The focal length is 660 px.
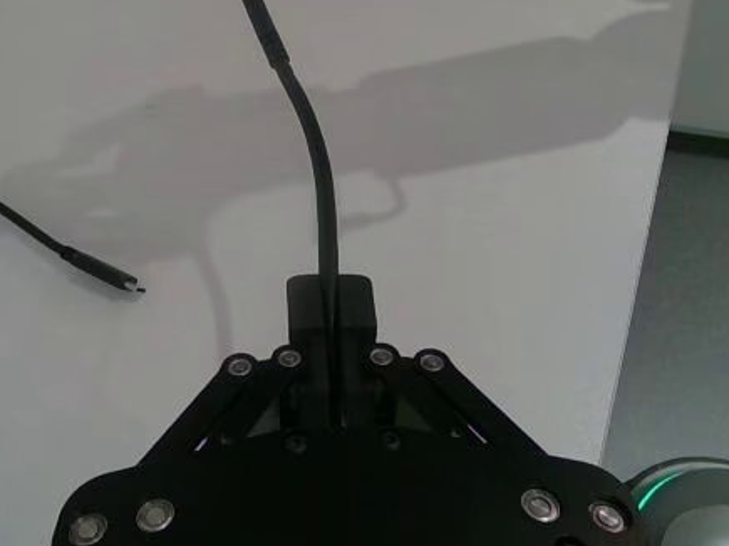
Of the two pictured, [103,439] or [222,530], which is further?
[103,439]

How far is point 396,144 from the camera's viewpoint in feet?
1.05

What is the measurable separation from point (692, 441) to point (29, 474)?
3.816 feet

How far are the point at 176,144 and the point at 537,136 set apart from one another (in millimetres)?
177

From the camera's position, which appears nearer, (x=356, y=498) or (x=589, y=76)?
(x=356, y=498)

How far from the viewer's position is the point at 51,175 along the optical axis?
0.986ft

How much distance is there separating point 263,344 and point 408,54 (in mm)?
189

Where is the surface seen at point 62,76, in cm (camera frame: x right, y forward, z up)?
(-16.5, 34.0, 10.7)

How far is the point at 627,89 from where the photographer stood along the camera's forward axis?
0.35 meters

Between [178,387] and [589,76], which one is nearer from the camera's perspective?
[178,387]

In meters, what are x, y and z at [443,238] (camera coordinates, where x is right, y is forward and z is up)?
(0.034, 0.291, 0.015)

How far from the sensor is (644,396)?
120.6 centimetres

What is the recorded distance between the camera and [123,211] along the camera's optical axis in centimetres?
29.1

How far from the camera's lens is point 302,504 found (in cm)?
10.4

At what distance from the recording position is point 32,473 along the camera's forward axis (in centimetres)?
22.9

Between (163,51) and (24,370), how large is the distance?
0.20 metres

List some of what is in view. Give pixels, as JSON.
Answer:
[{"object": "cable", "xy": [319, 148]}]

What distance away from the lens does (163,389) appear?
0.811ft
